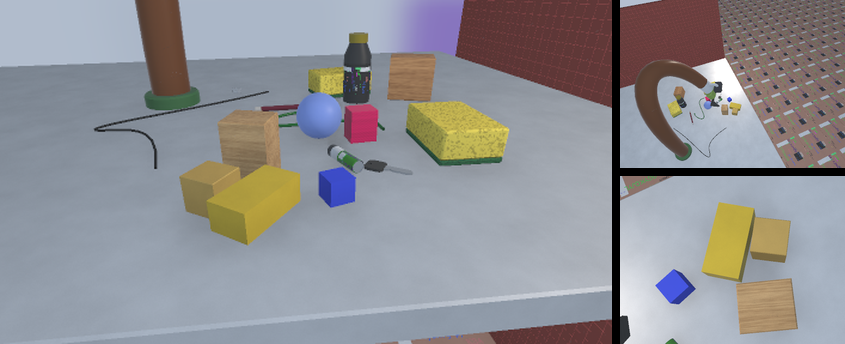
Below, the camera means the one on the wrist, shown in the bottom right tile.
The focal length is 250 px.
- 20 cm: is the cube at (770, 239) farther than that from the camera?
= Yep.
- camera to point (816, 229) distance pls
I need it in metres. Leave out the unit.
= 0.268
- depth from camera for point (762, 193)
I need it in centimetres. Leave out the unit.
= 28.7
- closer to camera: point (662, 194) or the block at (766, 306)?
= block at (766, 306)
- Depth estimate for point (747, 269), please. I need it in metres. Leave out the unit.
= 0.270
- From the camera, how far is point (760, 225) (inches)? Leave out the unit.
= 9.5
